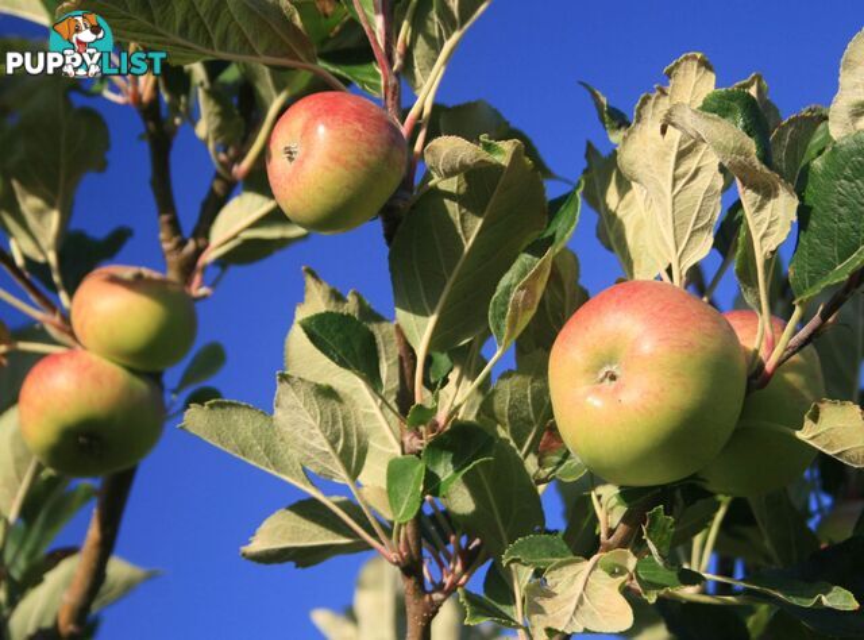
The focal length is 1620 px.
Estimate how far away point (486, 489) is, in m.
0.586
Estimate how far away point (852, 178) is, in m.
0.528
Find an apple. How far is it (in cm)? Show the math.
Position in the image: (647, 384)
Edge pixels: (639, 484), (652, 281)
Span in the image = √((652 − 639)² + (484 − 281)²) = 203 px
True span ≈ 6.7 cm
Distance from the camera = focal length × true span / span in the image = 1620 × 6.7 / 203 = 53.5 cm
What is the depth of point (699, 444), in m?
0.530
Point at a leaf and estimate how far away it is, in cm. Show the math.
Position in the image: (675, 170)
Edge pixels: (672, 62), (678, 281)
Span in the image = √((678 − 672)² + (281 − 62)²) = 219 px
True span ≈ 7.7 cm
Distance from the camera = focal length × true span / span in the image = 1620 × 7.7 / 219 = 57.0 cm
